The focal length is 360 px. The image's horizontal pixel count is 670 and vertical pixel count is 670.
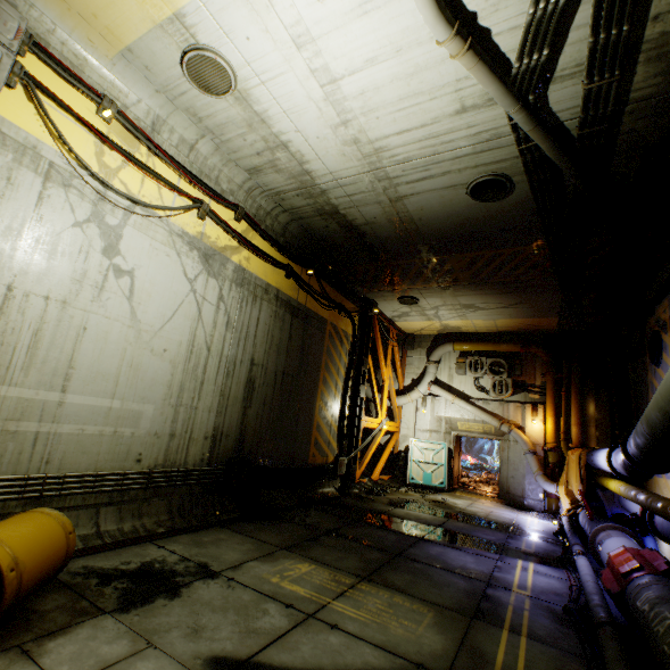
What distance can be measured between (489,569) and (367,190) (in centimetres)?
776

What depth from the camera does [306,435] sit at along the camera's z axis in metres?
10.6

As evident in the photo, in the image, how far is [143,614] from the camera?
143 inches

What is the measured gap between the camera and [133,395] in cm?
603

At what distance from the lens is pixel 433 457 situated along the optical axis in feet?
52.5

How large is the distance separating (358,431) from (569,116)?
1095 centimetres

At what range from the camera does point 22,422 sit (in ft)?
15.4

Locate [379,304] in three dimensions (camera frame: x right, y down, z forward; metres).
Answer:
(1.80, -1.25, 14.97)

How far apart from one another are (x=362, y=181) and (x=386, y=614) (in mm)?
7412

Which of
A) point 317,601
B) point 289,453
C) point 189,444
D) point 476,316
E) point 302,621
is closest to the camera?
point 302,621

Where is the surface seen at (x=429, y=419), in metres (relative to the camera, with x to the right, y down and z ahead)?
(4.33, 3.89, 16.84)

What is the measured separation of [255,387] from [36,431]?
4.40 meters

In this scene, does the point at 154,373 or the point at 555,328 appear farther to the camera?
the point at 555,328

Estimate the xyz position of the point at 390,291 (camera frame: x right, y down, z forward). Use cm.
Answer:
(204, -158, 1350)

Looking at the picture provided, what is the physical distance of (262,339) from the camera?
29.2 ft

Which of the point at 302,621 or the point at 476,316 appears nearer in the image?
the point at 302,621

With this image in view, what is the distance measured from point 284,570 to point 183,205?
6532mm

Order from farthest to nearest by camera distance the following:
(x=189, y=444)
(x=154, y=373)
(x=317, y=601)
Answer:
(x=189, y=444), (x=154, y=373), (x=317, y=601)

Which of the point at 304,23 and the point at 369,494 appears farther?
the point at 369,494

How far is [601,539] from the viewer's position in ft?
24.2

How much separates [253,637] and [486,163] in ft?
25.7

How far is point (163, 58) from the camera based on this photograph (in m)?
5.52

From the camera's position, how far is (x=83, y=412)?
17.5 feet
